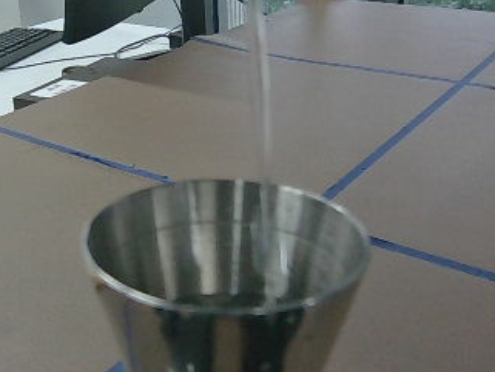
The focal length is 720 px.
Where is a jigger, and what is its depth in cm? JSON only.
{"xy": [227, 278], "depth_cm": 14.9}
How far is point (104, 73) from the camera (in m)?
1.08
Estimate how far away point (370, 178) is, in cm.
62.5
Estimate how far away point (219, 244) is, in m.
0.15
